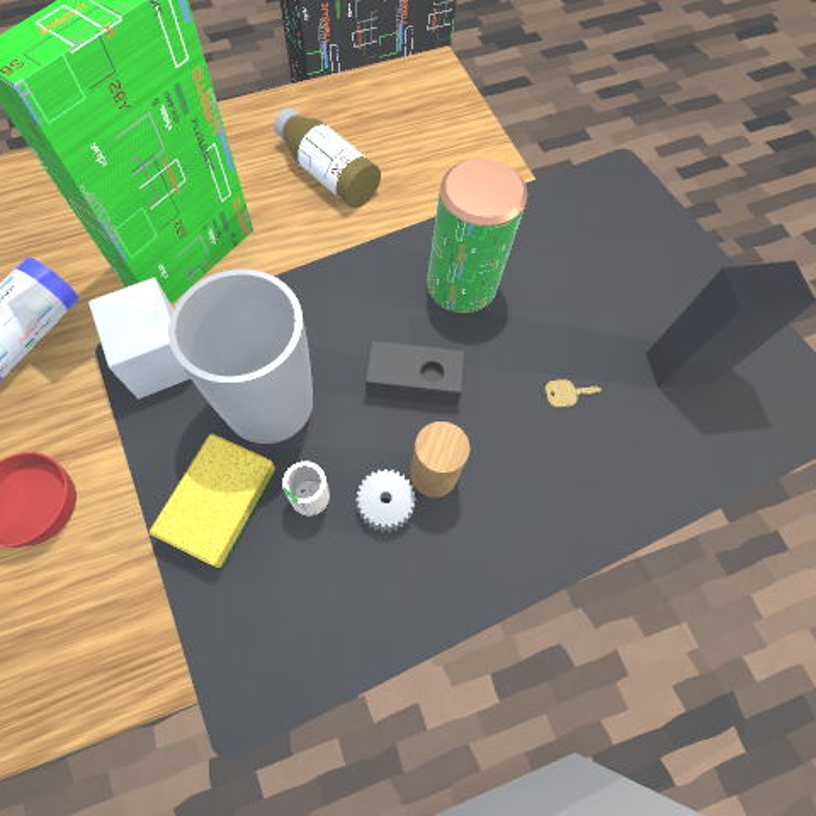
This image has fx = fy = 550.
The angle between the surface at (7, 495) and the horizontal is 0°.
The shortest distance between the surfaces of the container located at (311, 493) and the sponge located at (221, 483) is 1.8cm.
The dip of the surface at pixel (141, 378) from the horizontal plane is 90°.
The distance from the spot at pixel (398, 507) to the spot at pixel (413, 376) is 10.9cm.
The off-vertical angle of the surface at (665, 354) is 0°.
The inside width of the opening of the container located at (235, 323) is 7.9cm.
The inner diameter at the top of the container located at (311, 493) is 2.5cm.
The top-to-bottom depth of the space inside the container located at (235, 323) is 11.9cm.
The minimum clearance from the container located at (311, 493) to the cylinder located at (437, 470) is 6.6cm.
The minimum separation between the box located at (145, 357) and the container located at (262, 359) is 2.6cm.
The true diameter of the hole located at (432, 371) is 2.0cm.
